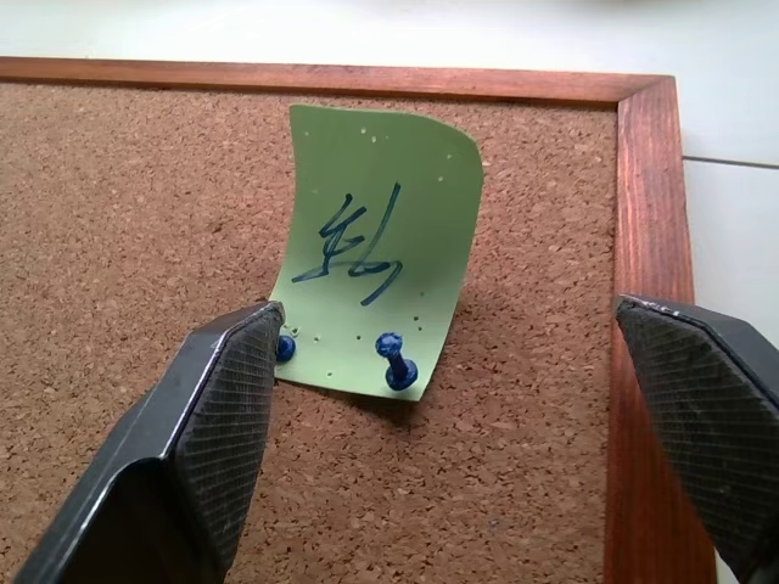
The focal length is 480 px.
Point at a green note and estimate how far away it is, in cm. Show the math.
Position in the image: (376, 282)
Edges: (361, 393), (389, 111)
Apparent size = √((389 − 361)² + (393 − 111)²) = 283 px
Real size ≈ 7.0 cm
Distance from the camera = focal length × real size / apparent size = 480 × 7.0 / 283 = 11.9 cm
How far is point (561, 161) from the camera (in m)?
0.153
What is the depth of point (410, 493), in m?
0.100
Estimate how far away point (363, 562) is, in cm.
9.3
